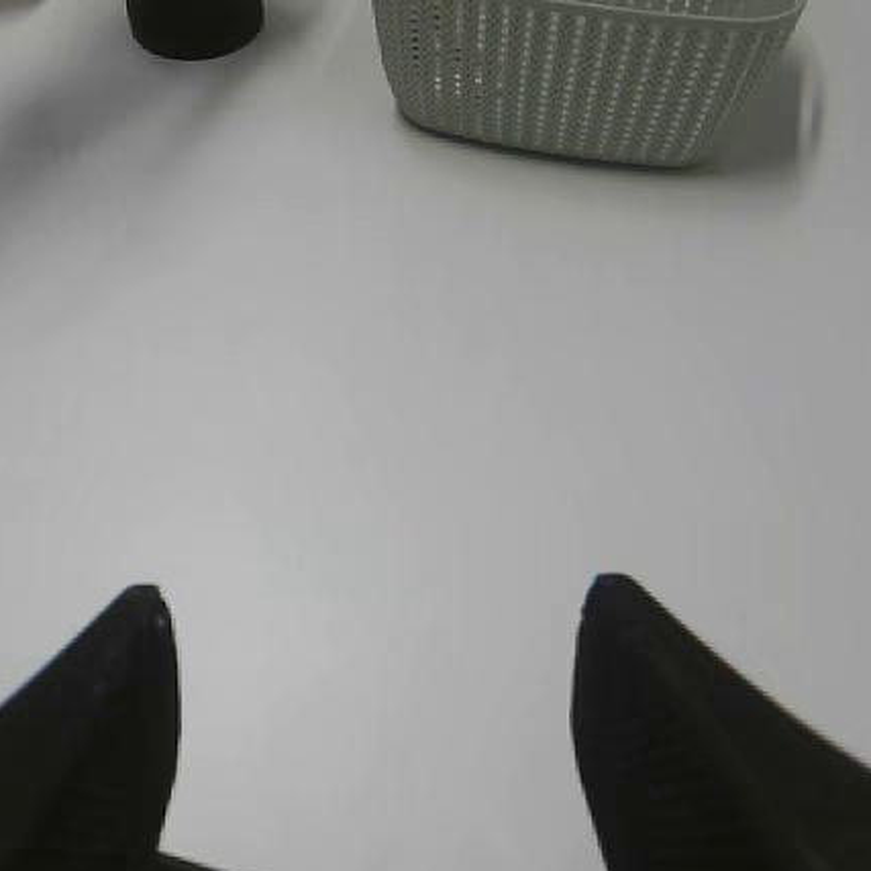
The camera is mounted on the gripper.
[request] Please estimate the fingertips' distance from the basket at <584, 72>.
[reply] 408 millimeters
